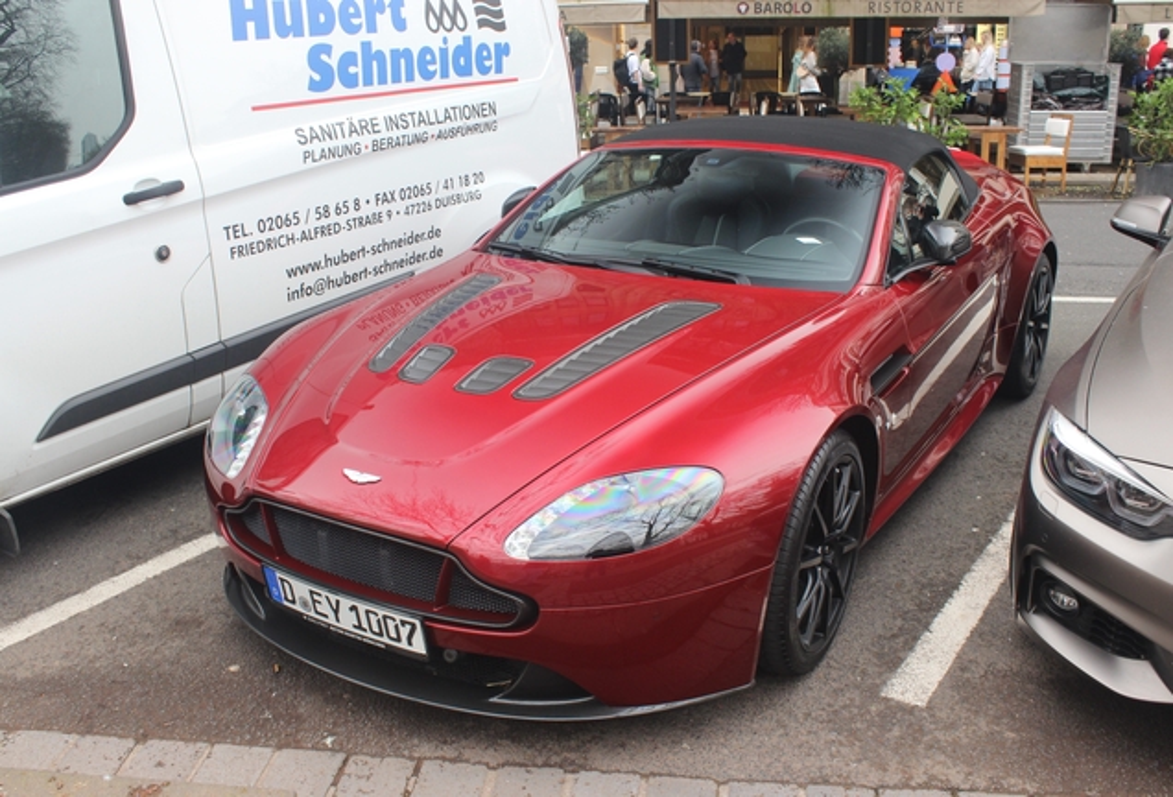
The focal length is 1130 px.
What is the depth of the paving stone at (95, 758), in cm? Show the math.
Edges: (57, 768), (134, 742)
Real span ~ 20.6 cm
Apparent span = sqrt((134 - 57)**2 + (768 - 742)**2) = 81 px
Depth = focal length * real span / apparent span = 1130 * 20.6 / 81 = 287.4 cm
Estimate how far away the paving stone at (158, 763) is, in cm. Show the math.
Edges: (118, 773), (208, 745)
Real span ~ 23.9 cm
Apparent span = sqrt((208 - 118)**2 + (773 - 745)**2) = 94 px
Depth = focal length * real span / apparent span = 1130 * 23.9 / 94 = 287.3 cm
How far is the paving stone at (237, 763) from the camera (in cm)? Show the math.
Edges: (192, 780), (272, 749)
Real span ~ 21.3 cm
Apparent span = sqrt((272 - 192)**2 + (780 - 749)**2) = 86 px
Depth = focal length * real span / apparent span = 1130 * 21.3 / 86 = 279.9 cm
